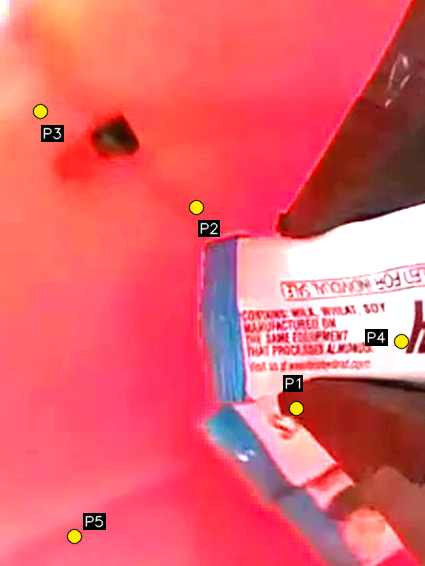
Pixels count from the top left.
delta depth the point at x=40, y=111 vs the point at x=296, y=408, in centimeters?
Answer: ~7.3 centimetres
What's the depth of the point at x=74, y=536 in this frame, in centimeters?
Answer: ~16.1 centimetres
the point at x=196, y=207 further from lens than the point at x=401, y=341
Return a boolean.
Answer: true
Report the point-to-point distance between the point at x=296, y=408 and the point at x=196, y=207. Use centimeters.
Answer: ~9.3 centimetres
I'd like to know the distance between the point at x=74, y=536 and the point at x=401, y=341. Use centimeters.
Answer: ~11.8 centimetres
